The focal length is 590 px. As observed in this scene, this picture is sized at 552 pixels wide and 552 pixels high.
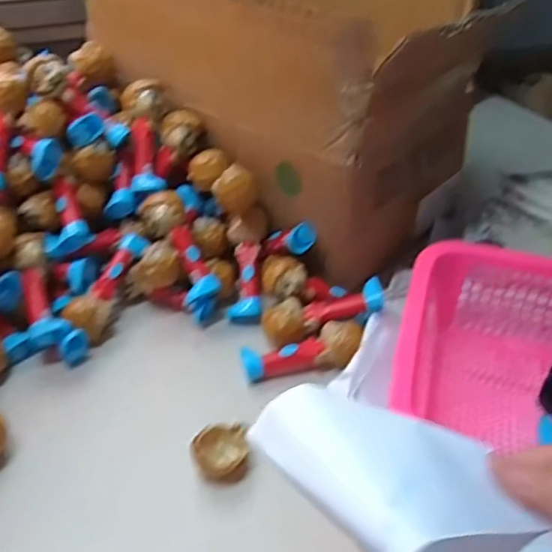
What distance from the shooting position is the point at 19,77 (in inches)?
24.17

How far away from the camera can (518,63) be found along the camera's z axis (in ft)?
4.59

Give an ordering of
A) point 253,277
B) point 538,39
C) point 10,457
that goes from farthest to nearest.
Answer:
point 538,39 → point 253,277 → point 10,457

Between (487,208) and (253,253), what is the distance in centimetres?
28.4

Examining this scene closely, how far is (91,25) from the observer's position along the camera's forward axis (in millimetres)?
749

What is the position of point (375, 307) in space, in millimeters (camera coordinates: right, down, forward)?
(100, 32, 595)

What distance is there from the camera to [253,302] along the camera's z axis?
63.4 centimetres

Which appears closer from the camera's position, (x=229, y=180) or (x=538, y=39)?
(x=229, y=180)

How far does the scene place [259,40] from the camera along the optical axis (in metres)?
0.57

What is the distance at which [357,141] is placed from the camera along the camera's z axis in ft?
1.81

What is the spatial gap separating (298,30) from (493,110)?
0.67 metres

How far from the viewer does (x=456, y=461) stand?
0.30 meters

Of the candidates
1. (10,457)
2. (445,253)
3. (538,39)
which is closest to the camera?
(10,457)

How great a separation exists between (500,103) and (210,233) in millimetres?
743

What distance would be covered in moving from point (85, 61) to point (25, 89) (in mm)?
75

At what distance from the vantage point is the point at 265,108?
0.61 meters

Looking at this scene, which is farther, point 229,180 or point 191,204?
point 191,204

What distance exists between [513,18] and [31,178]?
1175 millimetres

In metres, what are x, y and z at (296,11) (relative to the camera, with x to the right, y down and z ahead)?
(0.019, -0.245, 0.547)

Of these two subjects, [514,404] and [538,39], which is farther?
[538,39]

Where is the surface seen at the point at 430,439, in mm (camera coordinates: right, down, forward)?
(81, 85, 307)

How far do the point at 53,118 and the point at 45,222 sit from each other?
0.11 metres

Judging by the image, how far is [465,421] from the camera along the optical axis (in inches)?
20.84
